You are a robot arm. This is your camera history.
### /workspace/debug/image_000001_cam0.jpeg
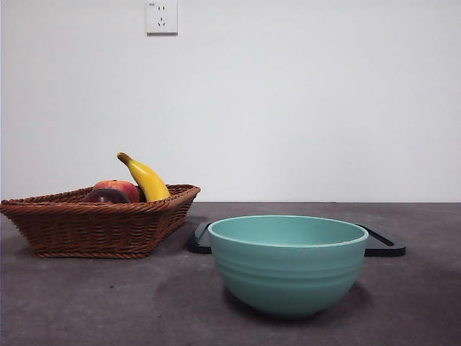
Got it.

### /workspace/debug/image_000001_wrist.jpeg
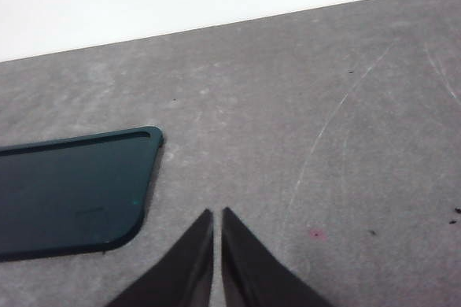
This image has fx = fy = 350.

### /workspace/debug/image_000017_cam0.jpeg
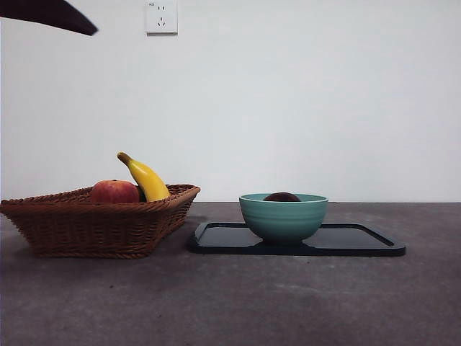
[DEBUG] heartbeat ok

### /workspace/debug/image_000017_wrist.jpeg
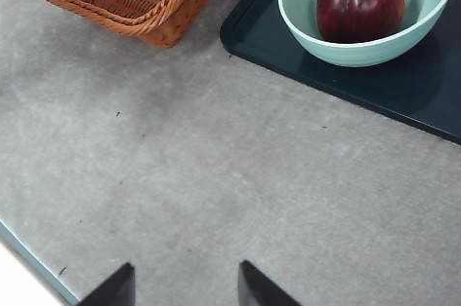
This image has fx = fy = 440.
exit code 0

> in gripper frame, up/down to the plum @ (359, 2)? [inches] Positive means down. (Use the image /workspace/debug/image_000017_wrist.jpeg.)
-2.8
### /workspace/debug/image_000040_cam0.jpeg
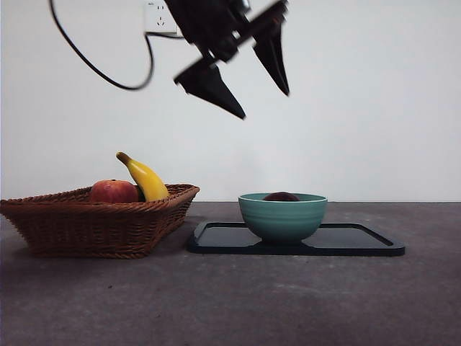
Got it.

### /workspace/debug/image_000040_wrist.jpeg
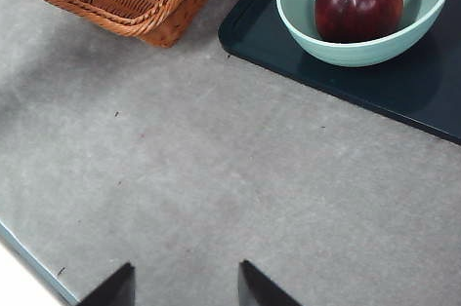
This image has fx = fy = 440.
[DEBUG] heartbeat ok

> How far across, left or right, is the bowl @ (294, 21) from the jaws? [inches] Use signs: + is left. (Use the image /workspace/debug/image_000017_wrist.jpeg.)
-3.4
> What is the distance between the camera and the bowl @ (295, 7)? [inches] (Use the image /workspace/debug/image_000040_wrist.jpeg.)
14.0
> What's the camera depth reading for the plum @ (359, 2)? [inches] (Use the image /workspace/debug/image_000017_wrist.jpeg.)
12.4
